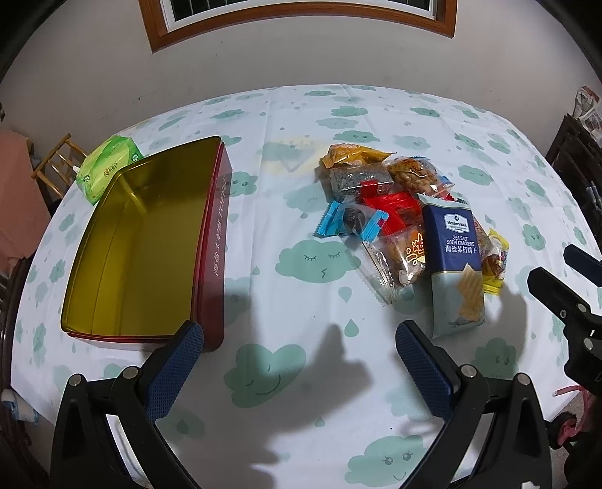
What's the depth of pixel (481, 288) in this frame in cm? Round it.
Around 15 cm.
Now find how far pixel (190, 165) is from pixel (310, 98). Measure in cm. Round it.
They're about 30 cm apart.
I want to know how far pixel (344, 154) is from the camera. Measure in cm. Round it.
I'd say 22 cm.
Along the viewing direction, how far away is pixel (427, 426) in cm? Round it.
Close to 12 cm.
I'm wondering how far pixel (481, 288) is from pixel (291, 394). Measure in cm. Round it.
Just about 18 cm.
How far away does pixel (291, 394) sit from the point where this was shot in cm? Round it.
It's roughly 15 cm from the lens.
How long would a straight line from pixel (367, 335) to pixel (344, 154) be in cm? Round it.
I get 18 cm.
Pixel (190, 165) nearer to the lens than pixel (310, 98)? True or false?
true
